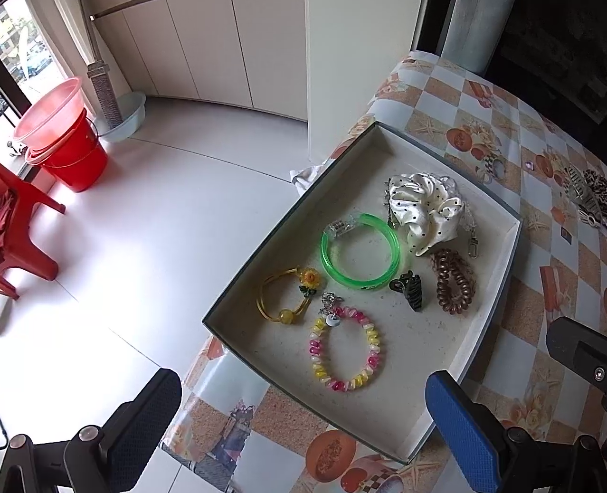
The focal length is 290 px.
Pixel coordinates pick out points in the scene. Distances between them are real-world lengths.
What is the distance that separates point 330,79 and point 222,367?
770mm

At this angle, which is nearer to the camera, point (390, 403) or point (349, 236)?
point (390, 403)

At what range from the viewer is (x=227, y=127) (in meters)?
1.240

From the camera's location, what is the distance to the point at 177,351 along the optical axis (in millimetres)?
836

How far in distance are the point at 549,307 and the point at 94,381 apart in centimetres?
125.2

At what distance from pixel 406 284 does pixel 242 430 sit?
0.681 feet

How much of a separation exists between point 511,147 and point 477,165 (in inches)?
4.76

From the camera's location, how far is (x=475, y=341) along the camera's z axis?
0.234 metres

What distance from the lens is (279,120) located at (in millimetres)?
1243

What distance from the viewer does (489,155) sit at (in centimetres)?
37.7

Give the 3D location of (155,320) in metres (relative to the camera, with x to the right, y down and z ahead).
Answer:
(-0.500, 0.236, 0.875)

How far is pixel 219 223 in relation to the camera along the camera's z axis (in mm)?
1025

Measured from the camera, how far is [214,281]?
934 mm

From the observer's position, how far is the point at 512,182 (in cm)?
35.5

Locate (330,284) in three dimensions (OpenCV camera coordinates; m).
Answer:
(0.027, 0.037, 0.282)

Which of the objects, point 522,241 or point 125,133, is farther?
point 125,133

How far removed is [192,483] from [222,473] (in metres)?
0.737

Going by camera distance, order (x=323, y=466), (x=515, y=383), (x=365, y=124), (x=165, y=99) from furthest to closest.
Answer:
(x=165, y=99)
(x=365, y=124)
(x=515, y=383)
(x=323, y=466)

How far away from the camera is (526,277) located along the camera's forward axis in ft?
0.946

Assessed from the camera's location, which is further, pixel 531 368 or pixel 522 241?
pixel 522 241

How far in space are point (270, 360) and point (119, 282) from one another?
941 millimetres

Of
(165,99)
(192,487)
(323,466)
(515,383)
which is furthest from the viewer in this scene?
(165,99)

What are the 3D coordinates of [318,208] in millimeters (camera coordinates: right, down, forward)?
(17, -42, 315)
